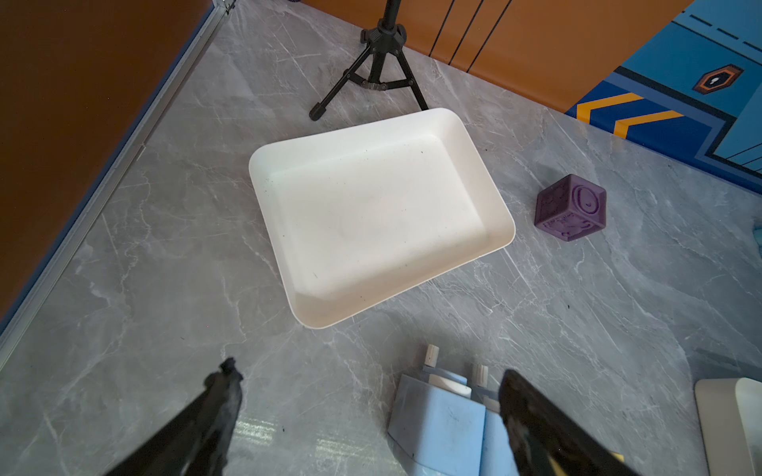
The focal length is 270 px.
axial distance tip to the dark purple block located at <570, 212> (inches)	9.8
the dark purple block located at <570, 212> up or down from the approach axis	down
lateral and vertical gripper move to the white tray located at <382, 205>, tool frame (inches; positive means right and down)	+0.4, +1.3
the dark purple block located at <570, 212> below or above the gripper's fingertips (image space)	above
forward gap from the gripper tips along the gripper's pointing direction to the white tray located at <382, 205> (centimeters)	25.3
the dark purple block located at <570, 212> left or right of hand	right
